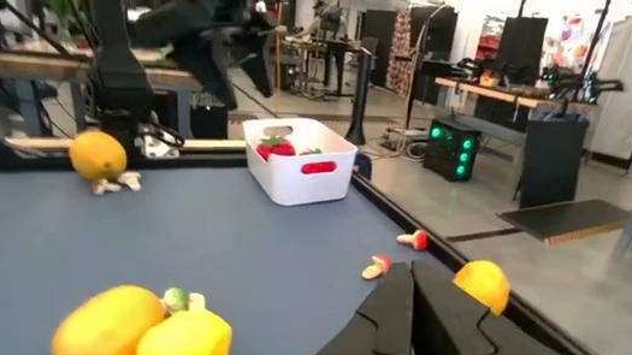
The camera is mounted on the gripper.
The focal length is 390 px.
How far to the side of the end effector does the orange-yellow fruit at (98,336) lie?
a: left 19 centimeters b: right 19 centimeters
a
How far back from the lens is the orange-yellow fruit at (98,336)?
a: 42 centimeters b: 25 centimeters
b
